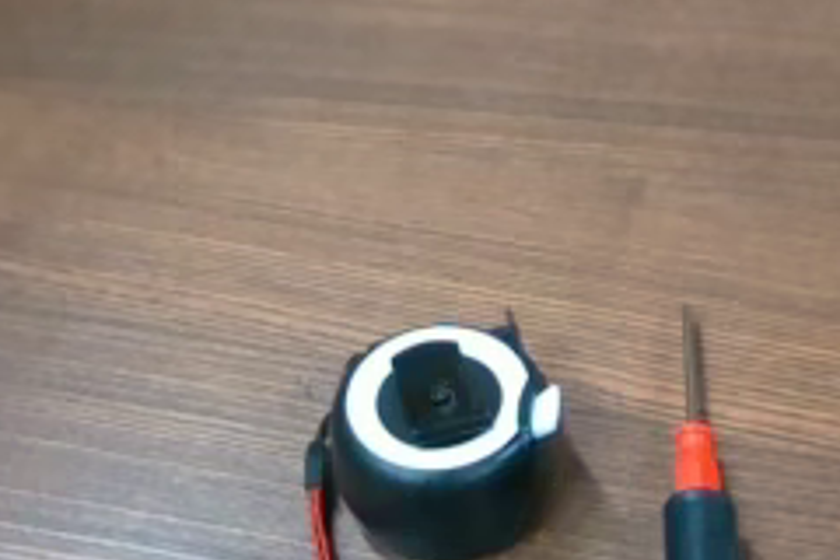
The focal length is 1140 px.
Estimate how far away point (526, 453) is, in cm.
26.2
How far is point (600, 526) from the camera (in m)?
0.28
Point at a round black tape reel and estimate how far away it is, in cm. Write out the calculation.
Location: (449, 407)
Edges: (330, 444), (547, 444)
Span in the image = 547 − 330 = 217 px
True span ≈ 5.0 cm
Depth = focal length × true span ÷ span in the image = 1140 × 5.0 ÷ 217 = 26.3 cm
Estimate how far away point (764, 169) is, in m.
0.39
